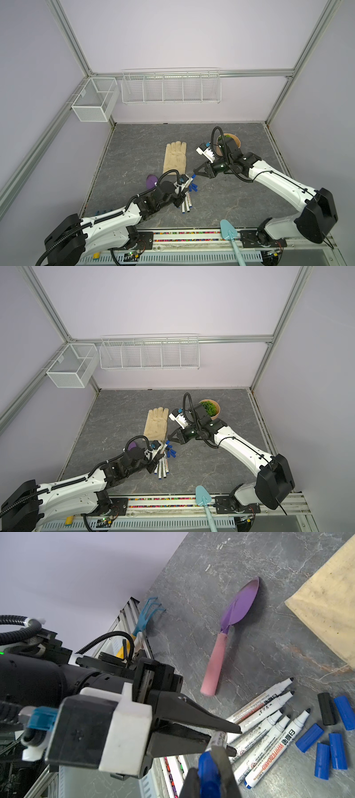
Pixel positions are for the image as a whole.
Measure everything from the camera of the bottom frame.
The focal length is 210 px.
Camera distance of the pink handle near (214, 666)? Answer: The pink handle near (214, 666) sits about 34.0 centimeters away.
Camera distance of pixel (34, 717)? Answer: Pixel (34, 717) sits about 12.4 centimeters away.
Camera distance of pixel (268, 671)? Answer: Pixel (268, 671) sits about 29.1 centimeters away.
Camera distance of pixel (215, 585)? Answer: Pixel (215, 585) sits about 42.0 centimeters away.
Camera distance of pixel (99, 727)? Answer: Pixel (99, 727) sits about 11.3 centimeters away.
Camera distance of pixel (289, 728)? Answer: Pixel (289, 728) sits about 24.0 centimeters away.
